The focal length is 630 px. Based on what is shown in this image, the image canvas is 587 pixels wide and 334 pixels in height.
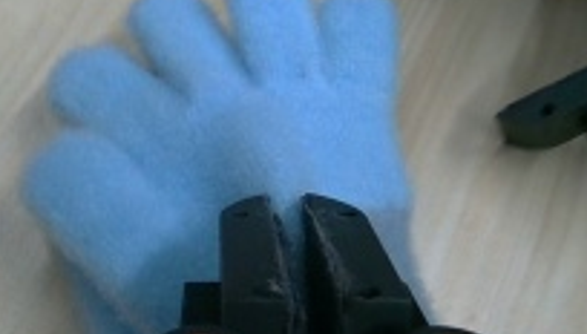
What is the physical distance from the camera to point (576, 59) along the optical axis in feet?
0.705

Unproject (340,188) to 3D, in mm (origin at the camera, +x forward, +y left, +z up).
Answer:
(125, -9, -4)

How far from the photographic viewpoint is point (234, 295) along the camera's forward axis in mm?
78

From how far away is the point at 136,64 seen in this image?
0.504 feet

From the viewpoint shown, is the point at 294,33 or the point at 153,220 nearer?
the point at 153,220

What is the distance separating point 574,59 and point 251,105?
0.422ft

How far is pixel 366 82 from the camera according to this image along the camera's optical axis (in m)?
0.155

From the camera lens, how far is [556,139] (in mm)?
174

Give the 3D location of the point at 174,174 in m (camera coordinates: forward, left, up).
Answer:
(0.128, 0.025, -0.002)

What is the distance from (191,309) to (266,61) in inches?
2.89

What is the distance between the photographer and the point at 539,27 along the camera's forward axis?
0.716 ft

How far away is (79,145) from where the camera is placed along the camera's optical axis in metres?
0.129

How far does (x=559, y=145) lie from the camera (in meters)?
0.193

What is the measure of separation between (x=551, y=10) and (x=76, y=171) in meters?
0.174

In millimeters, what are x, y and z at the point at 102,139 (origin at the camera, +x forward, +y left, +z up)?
(133, 42, 6)

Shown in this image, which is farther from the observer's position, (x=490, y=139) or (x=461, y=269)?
(x=490, y=139)

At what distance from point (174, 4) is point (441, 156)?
0.272 ft

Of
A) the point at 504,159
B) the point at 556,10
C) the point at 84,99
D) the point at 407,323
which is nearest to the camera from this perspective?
the point at 407,323

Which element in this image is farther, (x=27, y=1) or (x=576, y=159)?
(x=576, y=159)

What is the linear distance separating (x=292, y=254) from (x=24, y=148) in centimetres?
7.5

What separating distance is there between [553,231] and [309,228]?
0.101 meters

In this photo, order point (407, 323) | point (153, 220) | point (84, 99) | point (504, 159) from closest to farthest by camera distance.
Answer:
1. point (407, 323)
2. point (153, 220)
3. point (84, 99)
4. point (504, 159)

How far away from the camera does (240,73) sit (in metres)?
0.146
